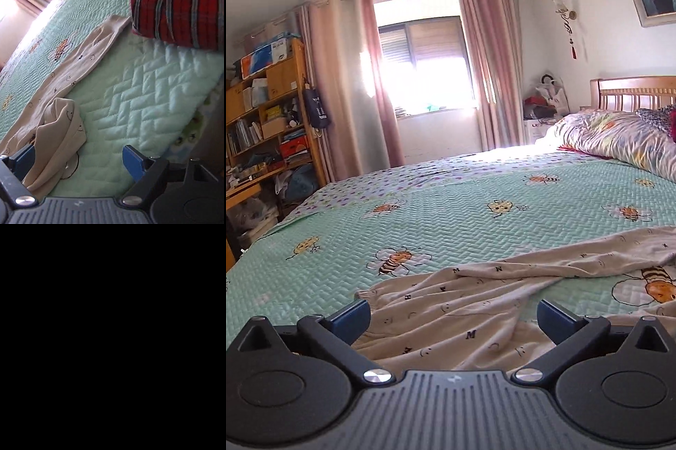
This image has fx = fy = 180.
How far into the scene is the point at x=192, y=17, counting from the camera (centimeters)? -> About 12.6 cm.
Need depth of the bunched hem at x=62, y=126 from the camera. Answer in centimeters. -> About 17.5 cm.
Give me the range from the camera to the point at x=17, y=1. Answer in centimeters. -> About 181.4 cm.
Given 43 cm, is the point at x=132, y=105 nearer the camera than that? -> Yes.
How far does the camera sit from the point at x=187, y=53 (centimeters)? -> About 16.2 cm.
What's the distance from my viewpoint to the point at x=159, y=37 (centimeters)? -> About 16.9 cm.
